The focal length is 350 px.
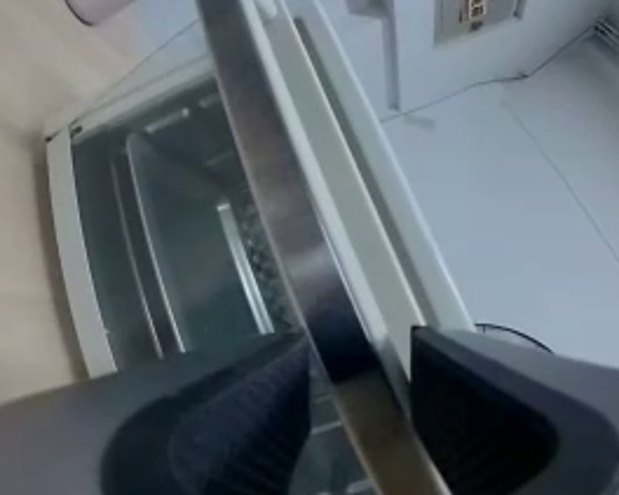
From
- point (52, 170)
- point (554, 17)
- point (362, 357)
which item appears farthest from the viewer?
point (554, 17)

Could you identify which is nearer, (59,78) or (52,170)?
(52,170)

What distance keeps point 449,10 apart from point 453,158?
2.424ft

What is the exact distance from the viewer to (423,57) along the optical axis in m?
1.441

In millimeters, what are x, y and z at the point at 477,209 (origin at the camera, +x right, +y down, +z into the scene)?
(811, -160, 1596)

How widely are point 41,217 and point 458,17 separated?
5.497 feet

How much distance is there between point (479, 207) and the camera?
62.85 inches

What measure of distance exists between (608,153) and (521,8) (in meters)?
0.916

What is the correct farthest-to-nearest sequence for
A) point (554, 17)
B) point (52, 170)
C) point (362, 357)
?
point (554, 17), point (52, 170), point (362, 357)

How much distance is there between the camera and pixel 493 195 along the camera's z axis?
5.209 feet

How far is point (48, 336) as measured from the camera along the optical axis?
0.236 metres

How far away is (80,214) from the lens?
220 mm

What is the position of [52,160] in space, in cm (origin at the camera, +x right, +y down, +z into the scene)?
(-19.0, -5.4, 23.1)

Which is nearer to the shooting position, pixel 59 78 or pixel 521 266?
pixel 59 78

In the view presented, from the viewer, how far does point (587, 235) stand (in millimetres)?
1426

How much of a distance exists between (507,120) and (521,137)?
12.1cm

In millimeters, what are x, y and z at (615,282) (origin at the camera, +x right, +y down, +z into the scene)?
(1427, 243, 1351)

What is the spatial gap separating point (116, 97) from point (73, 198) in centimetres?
7.3

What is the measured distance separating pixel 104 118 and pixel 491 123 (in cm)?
189.5

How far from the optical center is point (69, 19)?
1.211 ft

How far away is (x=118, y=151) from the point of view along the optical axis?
0.764ft

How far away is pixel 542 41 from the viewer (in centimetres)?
155.7

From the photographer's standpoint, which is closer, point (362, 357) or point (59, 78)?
point (362, 357)
